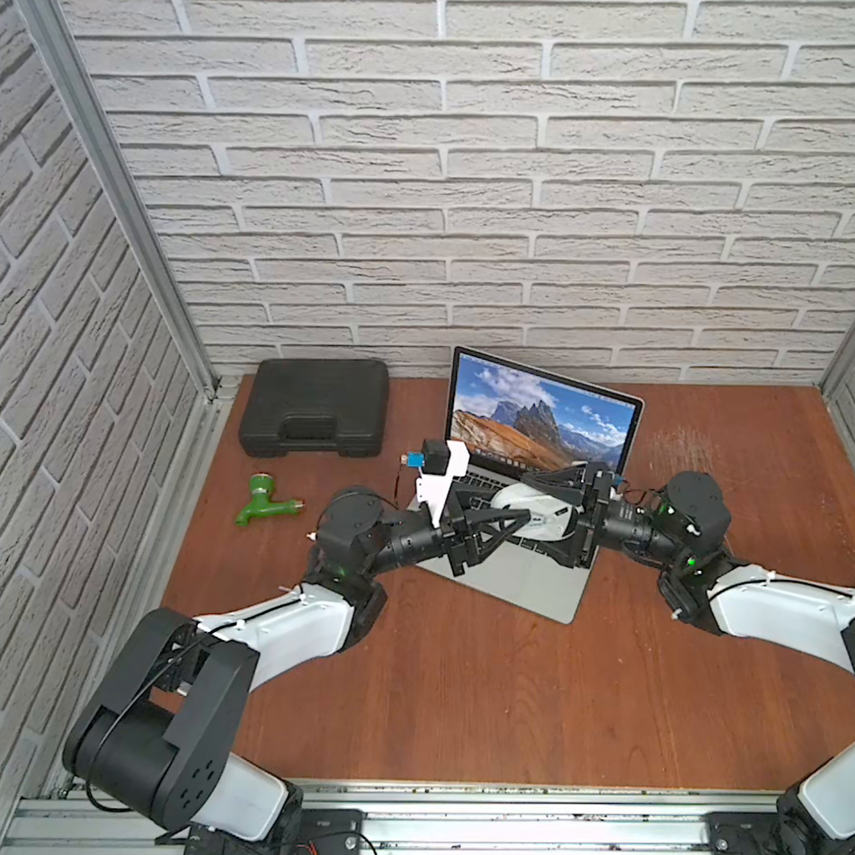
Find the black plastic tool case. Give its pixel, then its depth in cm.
(293, 399), 113.1 cm
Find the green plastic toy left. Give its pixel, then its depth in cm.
(262, 503), 104.3 cm
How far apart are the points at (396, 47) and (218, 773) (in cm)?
82.1
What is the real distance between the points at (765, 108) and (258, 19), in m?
0.665
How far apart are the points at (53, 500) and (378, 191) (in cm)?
61.1
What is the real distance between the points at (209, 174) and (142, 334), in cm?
27.8
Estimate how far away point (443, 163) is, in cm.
94.0
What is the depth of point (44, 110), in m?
0.809
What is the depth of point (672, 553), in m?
0.724
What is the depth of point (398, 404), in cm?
121.7
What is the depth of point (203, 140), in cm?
91.2
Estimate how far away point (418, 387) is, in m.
1.226
